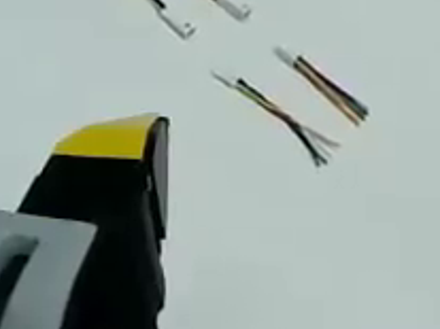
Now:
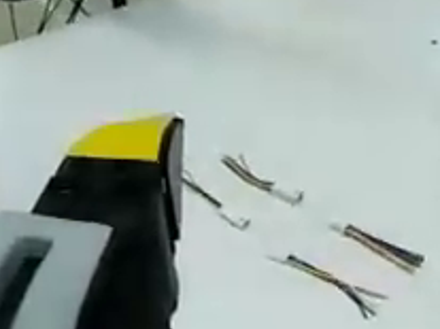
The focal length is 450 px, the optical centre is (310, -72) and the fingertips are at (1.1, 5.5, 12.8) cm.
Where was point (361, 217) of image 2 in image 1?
[309, 52]
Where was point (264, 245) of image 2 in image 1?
[210, 59]
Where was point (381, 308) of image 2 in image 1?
[332, 157]
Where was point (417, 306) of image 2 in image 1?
[366, 159]
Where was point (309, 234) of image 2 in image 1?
[257, 57]
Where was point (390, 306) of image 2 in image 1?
[340, 155]
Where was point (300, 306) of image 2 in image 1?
[252, 142]
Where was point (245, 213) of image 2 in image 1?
[190, 19]
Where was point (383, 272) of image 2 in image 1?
[333, 119]
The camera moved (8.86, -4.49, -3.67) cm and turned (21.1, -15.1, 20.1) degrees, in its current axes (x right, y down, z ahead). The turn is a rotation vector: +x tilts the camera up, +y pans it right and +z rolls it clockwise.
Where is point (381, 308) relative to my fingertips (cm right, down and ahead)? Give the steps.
Match in image 1: (332, 157)
Lens distortion: significant, but it mostly cancels in the depth
With the camera's turn undone = (332, 157) rotated by (-21.1, 15.1, -20.1) degrees = (637, 403)
Parallax in x = 637 - 381 = 256 px
Pixels from centre = 637 - 310 = 327 px
Depth = (focal length · move right - pixels from centre · move ahead) / parallax = (450 · 8.86 - 327 · (-3.67)) / 256 = (3987 - (-1200.09)) / 256 = 5187.09 / 256 = 20.3 cm
Right of the camera ≈ 4.4 cm
Down from the camera ≈ 23.9 cm
Offset = (right, down, depth) - fingertips = (4.4, 23.9, 20.3) - (1.1, 5.5, 12.8) = (3.3, 18.4, 7.5) cm
If I closed now, would that point be between the fingertips? no
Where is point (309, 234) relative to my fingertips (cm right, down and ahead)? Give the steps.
Match in image 1: (257, 57)
Lens distortion: significant, but it mostly cancels in the depth
With the camera's turn undone = (257, 57) rotated by (-21.1, 15.1, -20.1) degrees = (470, 261)
Parallax in x = 470 - 309 = 161 px
Pixels from centre = 470 - 310 = 160 px
Depth = (focal length · move right - pixels from centre · move ahead) / parallax = (450 · 8.86 - 160 · (-3.67)) / 161 = (3987 - (-587.2)) / 161 = 4574.2 / 161 = 28.4 cm
Right of the camera ≈ -0.1 cm
Down from the camera ≈ 23.3 cm
Offset = (right, down, depth) - fingertips = (-0.1, 23.3, 28.4) - (1.1, 5.5, 12.8) = (-1.2, 17.8, 15.6) cm
If I closed now, would that point be between the fingertips? no
